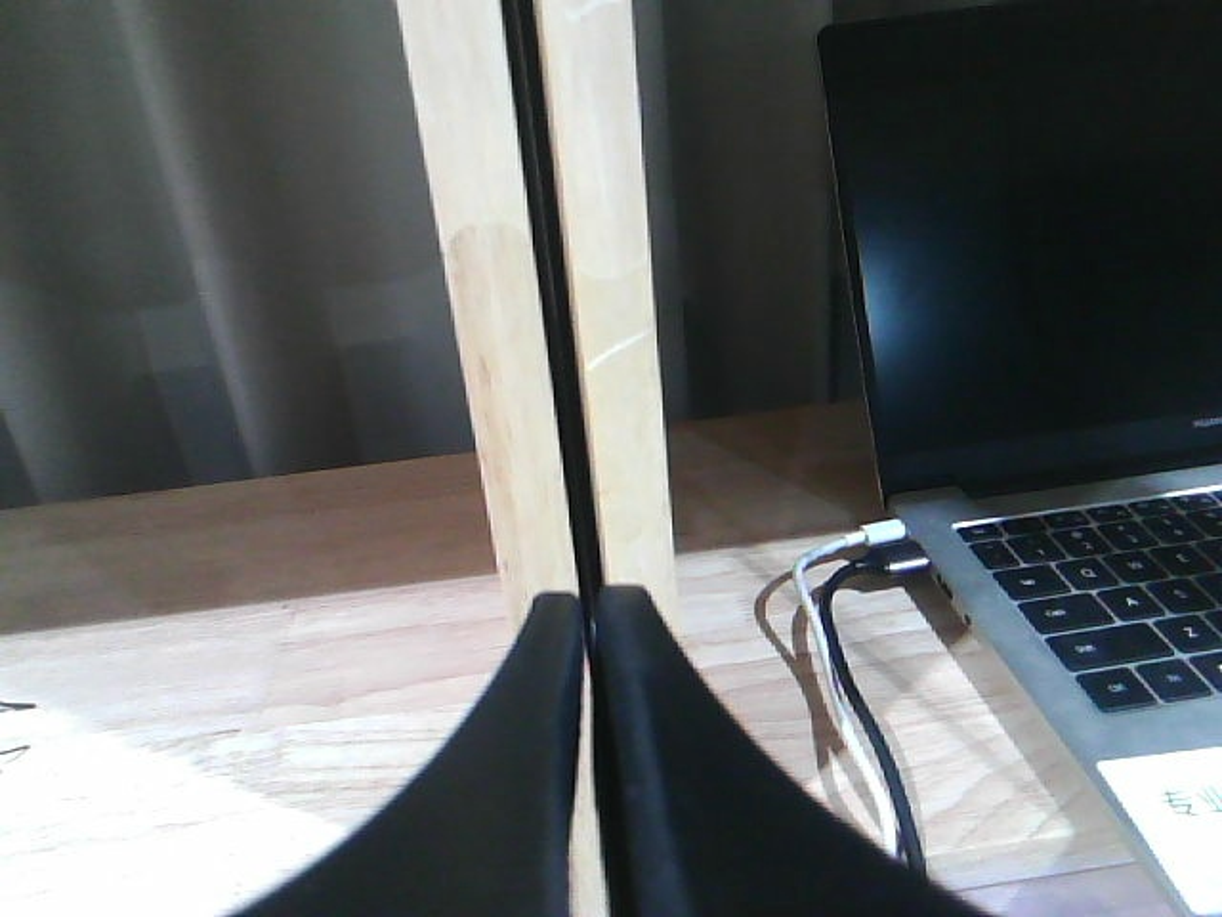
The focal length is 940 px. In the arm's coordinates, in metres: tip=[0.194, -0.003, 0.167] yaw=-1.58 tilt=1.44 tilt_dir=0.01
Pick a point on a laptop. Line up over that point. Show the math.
Laptop: pixel (1028, 148)
Going straight down, the gripper lands: below the picture
Error right in the picture ≈ 0.197 m
Error up in the picture ≈ 0.337 m
Picture right, in the arm's axes = (cos(yaw), sin(yaw)) = (cos(-1.58), sin(-1.58)) = (-0.009, -1.000)
Picture up, in the arm's axes = (-sin(yaw), cos(yaw)) = (1.000, -0.009)
Move = error right × picture right + error up × picture up = 0.197 × (-0.009, -1.000) + 0.337 × (1.000, -0.009) = (0.335, -0.200) m
New position = tip + move = (0.194, -0.003) + (0.335, -0.200) = (0.529, -0.203) m
Length of the move = √(0.335² + (-0.200)²) = 0.390 m
Already lined up (within 0.02 m)? 0.390 ≥ 0.02, so no
